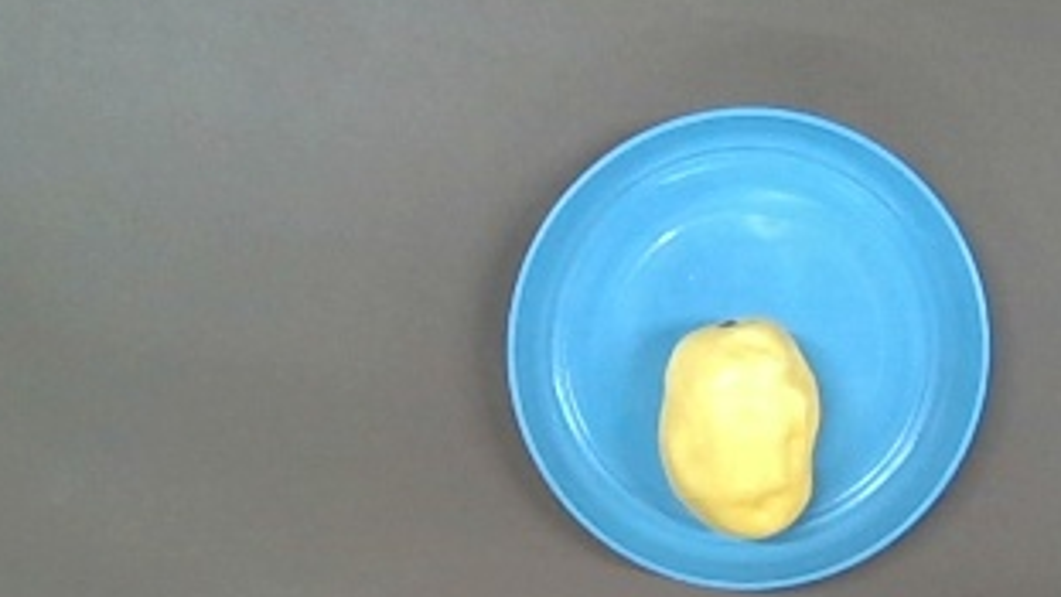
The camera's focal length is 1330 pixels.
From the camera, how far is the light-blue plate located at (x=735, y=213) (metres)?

The light-blue plate located at (x=735, y=213) sits about 0.554 m away.

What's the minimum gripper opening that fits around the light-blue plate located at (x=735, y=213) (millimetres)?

About 198 mm, judging by the image.

